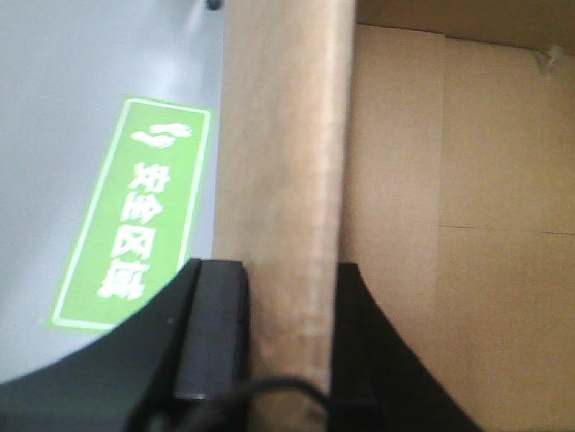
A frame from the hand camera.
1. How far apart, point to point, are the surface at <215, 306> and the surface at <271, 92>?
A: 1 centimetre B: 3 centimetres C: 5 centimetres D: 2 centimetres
C: 5 centimetres
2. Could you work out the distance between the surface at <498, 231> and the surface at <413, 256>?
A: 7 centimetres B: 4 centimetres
A: 7 centimetres
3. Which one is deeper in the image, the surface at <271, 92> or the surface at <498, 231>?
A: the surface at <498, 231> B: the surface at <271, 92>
A: the surface at <498, 231>
